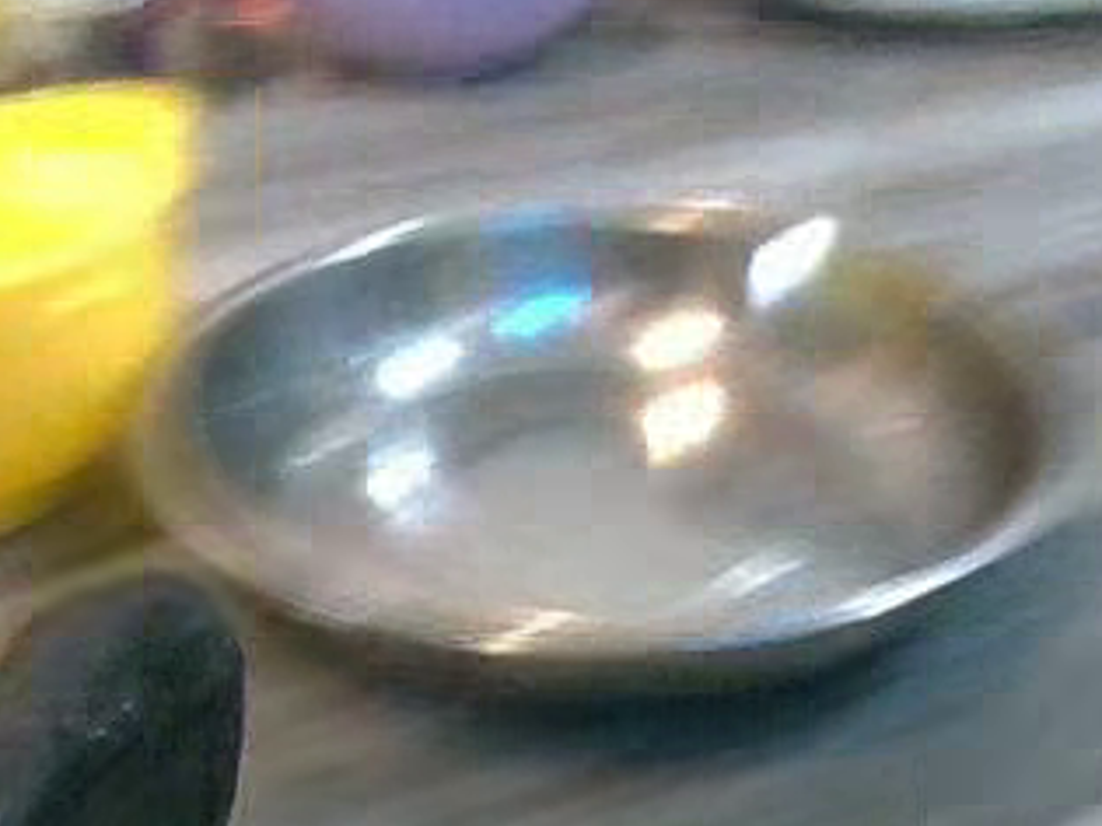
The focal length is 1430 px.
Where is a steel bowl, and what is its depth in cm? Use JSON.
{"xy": [592, 446], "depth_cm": 27.8}
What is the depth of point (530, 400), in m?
0.285
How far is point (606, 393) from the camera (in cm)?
28.8
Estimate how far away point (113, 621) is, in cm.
8.7
